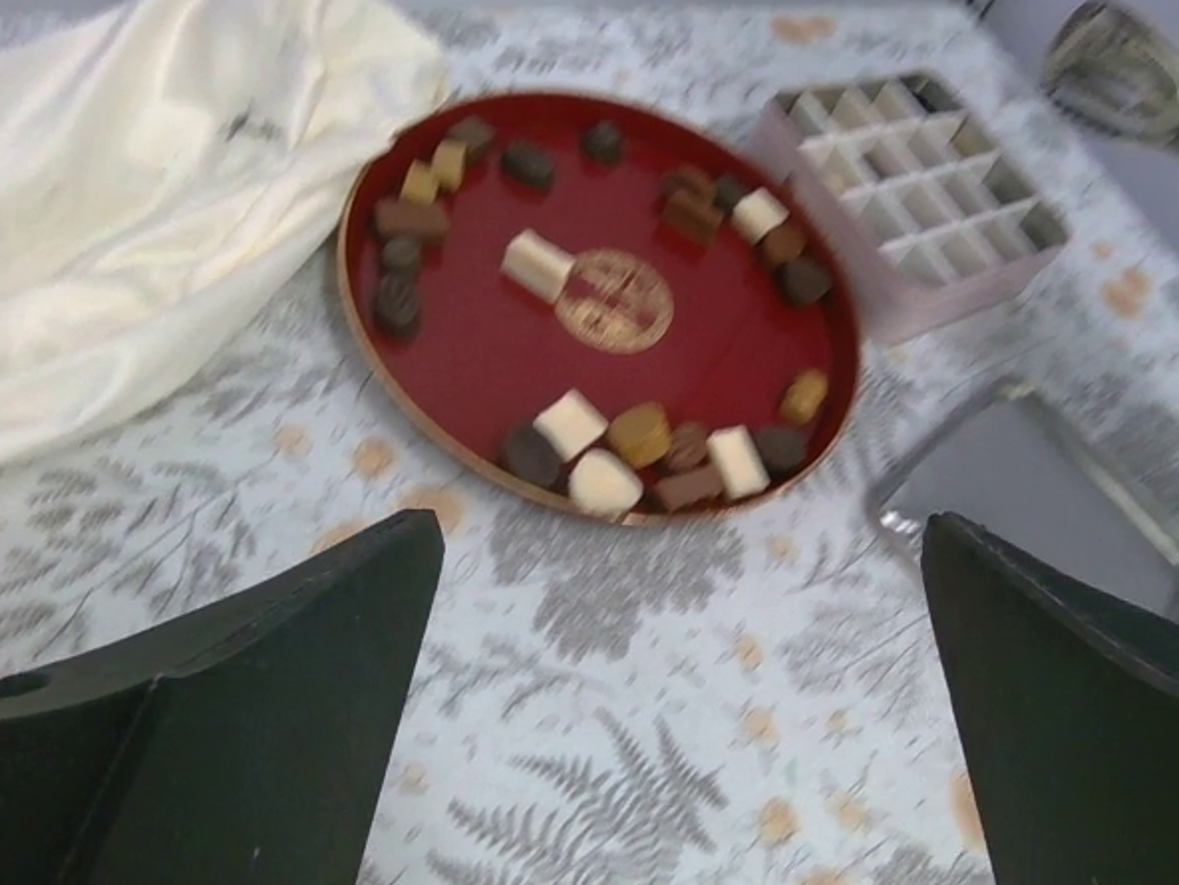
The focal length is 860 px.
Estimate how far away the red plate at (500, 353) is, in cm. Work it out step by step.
Actual size ≈ 29.6 cm
Edge pixels: (345, 224), (854, 394)
Size in pixels = √((854 - 345)² + (394 - 224)²) = 537 px
Distance = focal length × actual size / size in pixels = 860 × 29.6 / 537 = 47.4 cm
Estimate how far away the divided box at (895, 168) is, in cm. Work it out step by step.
Actual size ≈ 19.1 cm
Edge pixels: (842, 85), (983, 306)
Size in pixels = √((983 - 842)² + (306 - 85)²) = 262 px
Distance = focal length × actual size / size in pixels = 860 × 19.1 / 262 = 62.7 cm
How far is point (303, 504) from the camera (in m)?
0.382
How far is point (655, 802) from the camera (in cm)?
36.9
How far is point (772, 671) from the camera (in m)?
0.420
